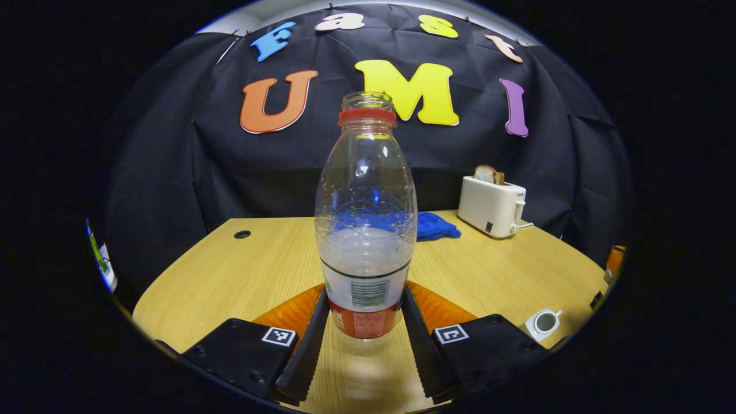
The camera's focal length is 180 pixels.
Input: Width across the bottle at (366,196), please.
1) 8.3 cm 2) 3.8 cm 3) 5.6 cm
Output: 3
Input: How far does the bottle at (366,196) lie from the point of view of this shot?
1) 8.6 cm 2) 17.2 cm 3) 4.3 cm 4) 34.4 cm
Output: 1
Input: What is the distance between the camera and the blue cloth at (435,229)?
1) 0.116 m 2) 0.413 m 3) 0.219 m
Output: 2
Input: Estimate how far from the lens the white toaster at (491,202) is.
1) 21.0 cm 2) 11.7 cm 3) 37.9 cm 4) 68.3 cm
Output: 3
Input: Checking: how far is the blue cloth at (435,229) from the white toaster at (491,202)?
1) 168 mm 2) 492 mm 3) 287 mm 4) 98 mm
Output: 1
